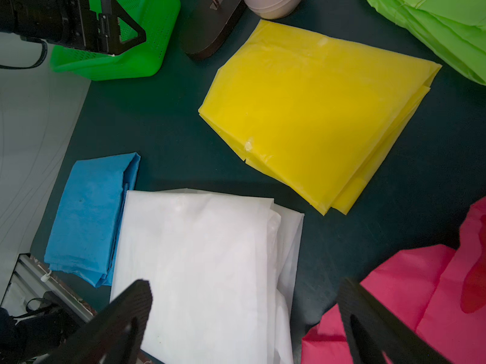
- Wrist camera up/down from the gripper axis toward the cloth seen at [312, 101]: Up.
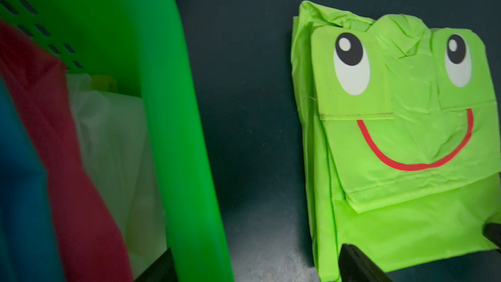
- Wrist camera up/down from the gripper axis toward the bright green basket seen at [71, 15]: Up.
